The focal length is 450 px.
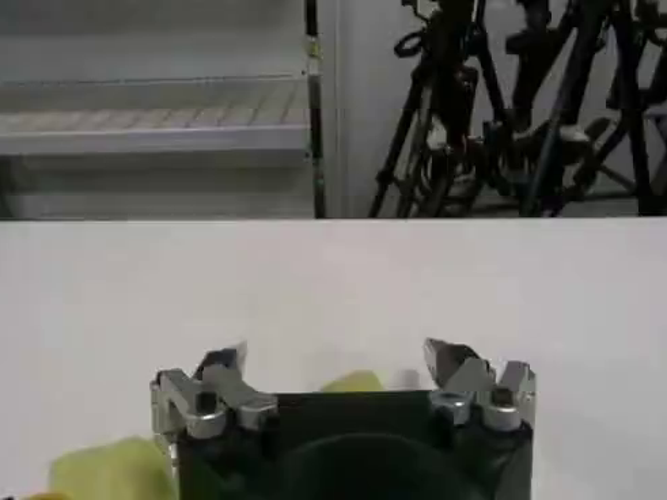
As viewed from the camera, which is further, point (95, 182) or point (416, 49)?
point (95, 182)

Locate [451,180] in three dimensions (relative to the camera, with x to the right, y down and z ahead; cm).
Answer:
(21.5, -12.7, 82.7)

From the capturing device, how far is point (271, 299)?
0.288 metres

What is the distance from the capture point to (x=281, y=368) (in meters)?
0.238

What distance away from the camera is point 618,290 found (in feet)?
0.943

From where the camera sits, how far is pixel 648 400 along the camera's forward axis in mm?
215

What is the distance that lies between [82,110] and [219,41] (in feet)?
1.144

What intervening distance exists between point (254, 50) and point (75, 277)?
900 millimetres

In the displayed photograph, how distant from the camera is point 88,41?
1.073 meters

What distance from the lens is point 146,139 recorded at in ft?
2.616

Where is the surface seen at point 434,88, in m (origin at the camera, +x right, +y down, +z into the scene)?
(0.180, -0.289, 0.816)

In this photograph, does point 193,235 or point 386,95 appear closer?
point 193,235

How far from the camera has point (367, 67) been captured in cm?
119.2

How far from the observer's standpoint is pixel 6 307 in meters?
0.288

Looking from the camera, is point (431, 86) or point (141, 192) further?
point (141, 192)

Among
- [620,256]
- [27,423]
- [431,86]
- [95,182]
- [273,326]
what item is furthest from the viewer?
[95,182]

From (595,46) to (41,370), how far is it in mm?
1003

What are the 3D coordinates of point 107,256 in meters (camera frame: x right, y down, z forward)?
(-0.171, 0.005, 0.338)

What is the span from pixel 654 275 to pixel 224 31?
1.029 meters

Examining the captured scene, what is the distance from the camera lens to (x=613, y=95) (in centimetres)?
97.7

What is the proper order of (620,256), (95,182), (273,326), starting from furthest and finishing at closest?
1. (95,182)
2. (620,256)
3. (273,326)

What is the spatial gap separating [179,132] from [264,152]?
0.371 meters

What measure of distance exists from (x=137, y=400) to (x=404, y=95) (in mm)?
1132
